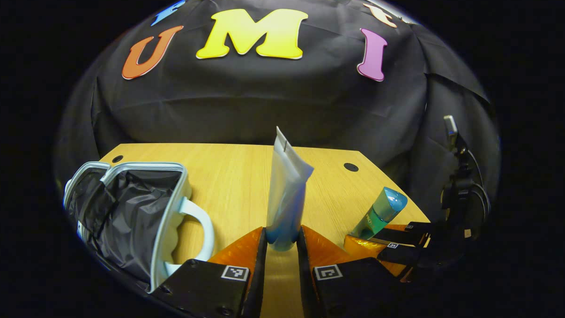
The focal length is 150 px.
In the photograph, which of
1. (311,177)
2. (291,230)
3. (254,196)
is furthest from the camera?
(311,177)

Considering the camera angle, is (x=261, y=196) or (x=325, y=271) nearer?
(x=325, y=271)

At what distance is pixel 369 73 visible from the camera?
40.0cm

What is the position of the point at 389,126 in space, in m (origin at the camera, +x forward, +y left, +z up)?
(0.522, -0.475, 0.170)

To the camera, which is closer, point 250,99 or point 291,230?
point 291,230

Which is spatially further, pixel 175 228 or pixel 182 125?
pixel 182 125

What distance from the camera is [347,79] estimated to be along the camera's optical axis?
0.414m

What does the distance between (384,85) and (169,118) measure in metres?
0.840

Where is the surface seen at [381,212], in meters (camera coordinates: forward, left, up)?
(0.131, -0.112, -0.068)

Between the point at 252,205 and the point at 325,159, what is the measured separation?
0.300 metres

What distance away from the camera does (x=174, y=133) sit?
432 mm

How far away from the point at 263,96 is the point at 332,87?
0.231m

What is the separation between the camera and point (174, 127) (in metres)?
0.421

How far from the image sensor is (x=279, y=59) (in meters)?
0.359

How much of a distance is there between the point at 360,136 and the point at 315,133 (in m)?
0.198

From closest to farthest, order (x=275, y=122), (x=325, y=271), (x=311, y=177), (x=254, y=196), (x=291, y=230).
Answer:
(x=325, y=271) → (x=291, y=230) → (x=254, y=196) → (x=311, y=177) → (x=275, y=122)

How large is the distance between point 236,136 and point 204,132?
0.386ft

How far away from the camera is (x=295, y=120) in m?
0.473

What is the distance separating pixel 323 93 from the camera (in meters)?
0.434

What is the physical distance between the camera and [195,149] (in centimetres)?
42.3

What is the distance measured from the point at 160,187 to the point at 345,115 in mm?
600

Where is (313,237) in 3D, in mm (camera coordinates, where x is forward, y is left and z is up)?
(105, -25, -73)

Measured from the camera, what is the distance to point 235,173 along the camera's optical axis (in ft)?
1.125
